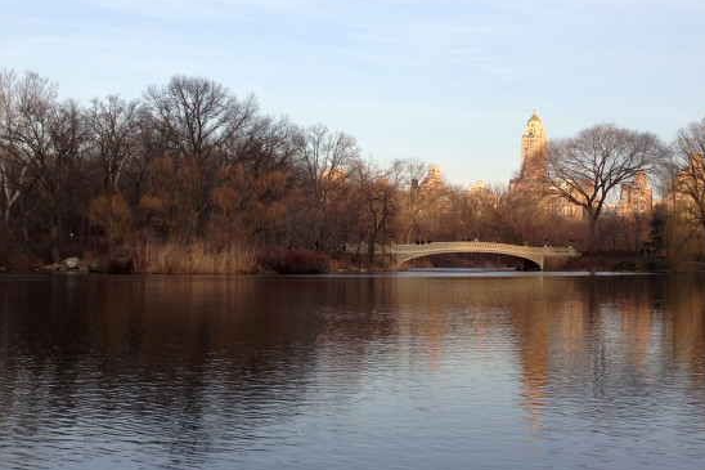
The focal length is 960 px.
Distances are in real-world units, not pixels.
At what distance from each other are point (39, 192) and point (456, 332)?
2265 inches

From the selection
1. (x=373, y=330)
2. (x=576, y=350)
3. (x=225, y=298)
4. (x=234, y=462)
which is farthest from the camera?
(x=225, y=298)

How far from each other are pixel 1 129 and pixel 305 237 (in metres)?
25.3

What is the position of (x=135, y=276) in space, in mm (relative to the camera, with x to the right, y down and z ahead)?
(-14300, 2715, 63384)

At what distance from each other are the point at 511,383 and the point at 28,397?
8432mm

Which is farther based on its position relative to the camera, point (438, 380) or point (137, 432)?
point (438, 380)

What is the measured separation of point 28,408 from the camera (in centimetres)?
1464

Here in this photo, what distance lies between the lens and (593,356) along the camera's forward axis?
21899 mm

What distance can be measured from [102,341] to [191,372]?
615 centimetres

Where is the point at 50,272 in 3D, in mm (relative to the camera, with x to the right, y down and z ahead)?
(-22008, 2725, 69915)

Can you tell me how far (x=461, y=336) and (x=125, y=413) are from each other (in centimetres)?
1326

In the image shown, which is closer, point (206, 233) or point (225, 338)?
point (225, 338)

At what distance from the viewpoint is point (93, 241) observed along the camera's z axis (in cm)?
7656

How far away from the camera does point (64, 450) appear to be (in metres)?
12.0

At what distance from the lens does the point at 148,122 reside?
256 ft

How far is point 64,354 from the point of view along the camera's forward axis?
21050 mm

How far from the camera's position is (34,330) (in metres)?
26.4

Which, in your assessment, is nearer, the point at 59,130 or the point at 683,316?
the point at 683,316

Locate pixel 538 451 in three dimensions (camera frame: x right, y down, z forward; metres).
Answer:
(2.35, 2.73, 12.38)

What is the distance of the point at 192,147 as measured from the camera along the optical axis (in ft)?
252

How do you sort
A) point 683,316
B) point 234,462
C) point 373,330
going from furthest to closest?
point 683,316 → point 373,330 → point 234,462

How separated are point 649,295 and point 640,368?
30114 mm

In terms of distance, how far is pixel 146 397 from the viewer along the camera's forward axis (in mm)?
15740
